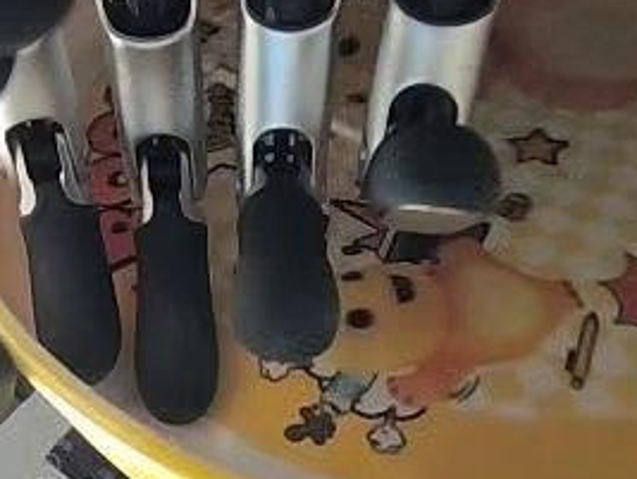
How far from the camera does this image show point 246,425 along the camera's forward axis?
0.431 ft

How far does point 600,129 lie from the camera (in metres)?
0.177

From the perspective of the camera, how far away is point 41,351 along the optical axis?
119 mm

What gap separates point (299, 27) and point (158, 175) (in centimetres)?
3.9

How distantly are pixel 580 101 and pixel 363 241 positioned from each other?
2.50 inches

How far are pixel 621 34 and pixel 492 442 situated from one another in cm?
11.2

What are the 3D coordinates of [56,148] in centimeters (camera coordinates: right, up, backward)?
(-4.7, 1.6, -12.9)

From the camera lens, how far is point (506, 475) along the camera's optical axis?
0.129 metres

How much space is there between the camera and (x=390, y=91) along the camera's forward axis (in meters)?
0.130

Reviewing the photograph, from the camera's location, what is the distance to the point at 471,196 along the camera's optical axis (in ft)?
0.398

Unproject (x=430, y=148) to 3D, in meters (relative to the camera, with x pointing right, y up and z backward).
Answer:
(0.017, 0.014, -0.123)

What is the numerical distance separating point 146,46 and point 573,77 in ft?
0.356

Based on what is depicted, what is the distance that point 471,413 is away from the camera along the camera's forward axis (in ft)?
0.446

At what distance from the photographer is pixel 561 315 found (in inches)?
5.82

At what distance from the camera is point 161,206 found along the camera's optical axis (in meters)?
0.135

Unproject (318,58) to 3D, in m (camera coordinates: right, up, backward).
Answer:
(0.000, 0.029, -0.121)

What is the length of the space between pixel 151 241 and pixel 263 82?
0.117ft
